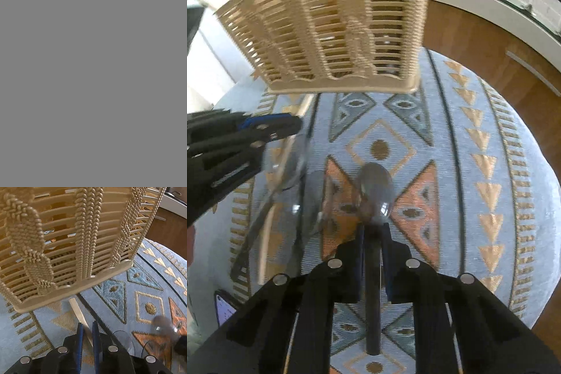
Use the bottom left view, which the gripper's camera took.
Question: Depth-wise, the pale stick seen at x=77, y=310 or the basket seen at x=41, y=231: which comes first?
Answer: basket

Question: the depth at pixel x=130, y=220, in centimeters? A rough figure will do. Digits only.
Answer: 8

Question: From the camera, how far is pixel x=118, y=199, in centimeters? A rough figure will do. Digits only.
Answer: 6

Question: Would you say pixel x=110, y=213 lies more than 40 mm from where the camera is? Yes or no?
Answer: yes

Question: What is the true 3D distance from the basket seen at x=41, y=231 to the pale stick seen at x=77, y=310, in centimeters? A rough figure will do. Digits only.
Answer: 9

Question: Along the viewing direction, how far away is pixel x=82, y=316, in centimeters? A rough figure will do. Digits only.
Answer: 12

